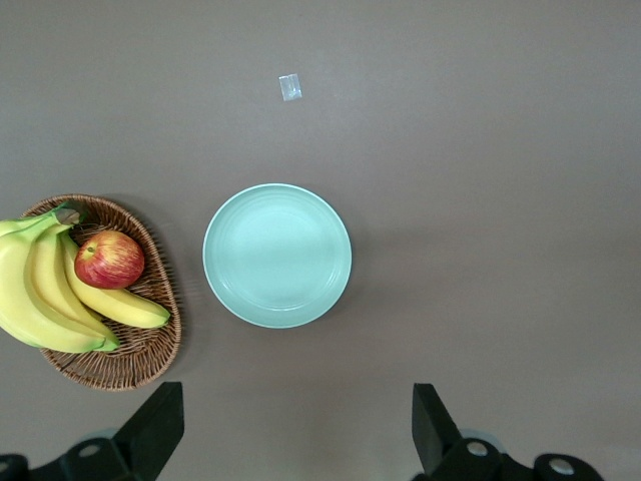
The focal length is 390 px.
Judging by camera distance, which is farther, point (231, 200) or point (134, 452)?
point (231, 200)

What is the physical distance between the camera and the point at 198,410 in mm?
590

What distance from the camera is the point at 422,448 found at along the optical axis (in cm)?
13.5

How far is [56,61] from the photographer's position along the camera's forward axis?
0.49 metres

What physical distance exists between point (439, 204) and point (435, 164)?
5.4cm

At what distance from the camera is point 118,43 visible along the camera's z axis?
484mm

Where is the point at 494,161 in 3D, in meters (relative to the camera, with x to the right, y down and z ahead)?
(0.227, -0.110, 0.514)

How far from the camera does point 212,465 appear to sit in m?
0.61

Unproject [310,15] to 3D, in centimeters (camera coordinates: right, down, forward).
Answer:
(-1.6, -28.4, 47.7)

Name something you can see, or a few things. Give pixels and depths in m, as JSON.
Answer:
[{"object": "wicker basket", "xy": [140, 361], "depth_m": 0.555}]

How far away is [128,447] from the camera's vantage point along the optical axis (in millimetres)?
112

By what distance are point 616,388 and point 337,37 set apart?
64.6 centimetres

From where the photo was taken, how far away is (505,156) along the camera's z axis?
512mm

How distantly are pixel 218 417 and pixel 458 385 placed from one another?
1.206 ft

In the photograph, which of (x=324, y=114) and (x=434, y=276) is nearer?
(x=324, y=114)

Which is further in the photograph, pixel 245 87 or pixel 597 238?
pixel 597 238

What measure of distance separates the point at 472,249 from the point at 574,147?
18.6 centimetres

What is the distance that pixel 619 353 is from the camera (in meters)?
0.57
